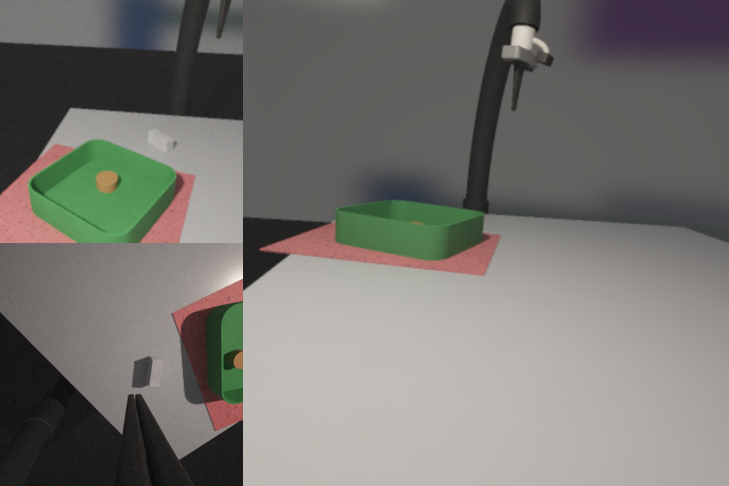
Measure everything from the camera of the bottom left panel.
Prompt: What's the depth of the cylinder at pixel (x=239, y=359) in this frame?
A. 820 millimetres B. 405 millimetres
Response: B

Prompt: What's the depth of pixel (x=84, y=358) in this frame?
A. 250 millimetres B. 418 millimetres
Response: B

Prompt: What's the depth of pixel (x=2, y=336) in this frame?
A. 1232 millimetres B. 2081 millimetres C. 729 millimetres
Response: A

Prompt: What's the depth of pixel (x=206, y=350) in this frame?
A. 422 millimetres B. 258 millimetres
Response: A

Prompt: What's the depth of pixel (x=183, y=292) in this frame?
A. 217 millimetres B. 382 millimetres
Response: B

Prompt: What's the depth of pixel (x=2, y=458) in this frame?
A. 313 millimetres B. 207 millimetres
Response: A

